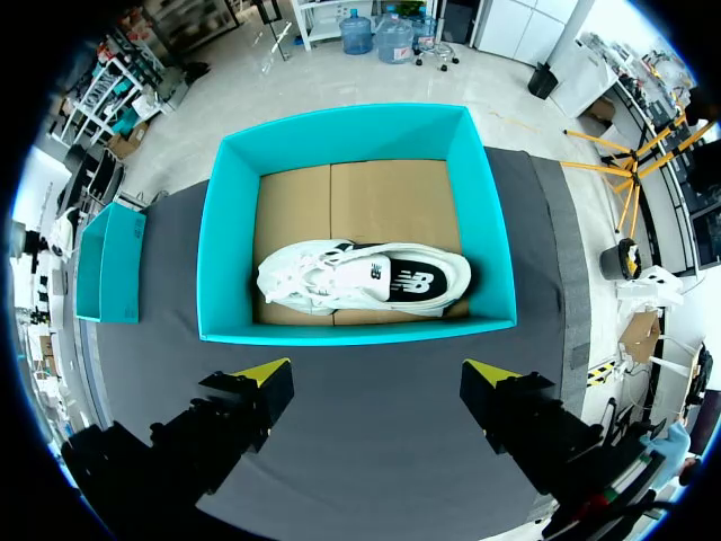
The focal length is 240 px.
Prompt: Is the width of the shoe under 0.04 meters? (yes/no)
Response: no

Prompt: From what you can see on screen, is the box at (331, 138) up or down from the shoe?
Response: up

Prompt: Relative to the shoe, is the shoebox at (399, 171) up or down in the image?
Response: up

